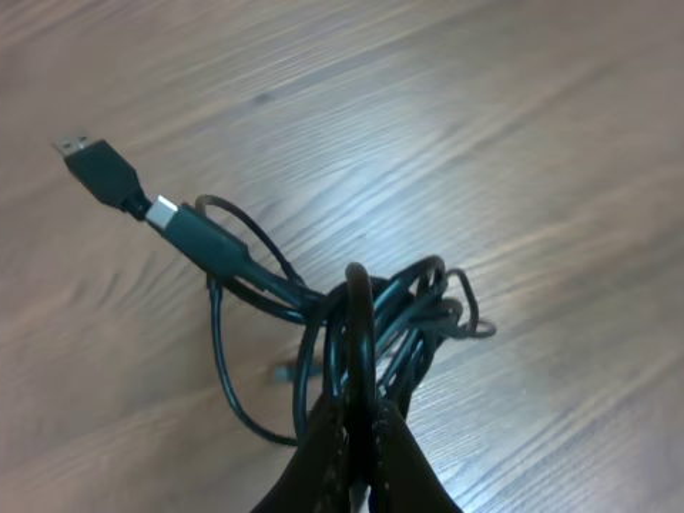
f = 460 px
What's the range from the camera to the spot at pixel <644, 324> in inches?
16.8
What's the range from the camera to the spot at pixel <168, 94> in inches?
16.3
Depth to the spot at pixel <572, 408>, please. Use inches.
16.5
Can you tell how far the spot at pixel <69, 175> is from the camera in inches?
16.0
Quick one: depth of the spot at pixel <267, 69> in inches?
16.5
What distance is the spot at pixel <651, 382> from the camera at in inches?
16.7
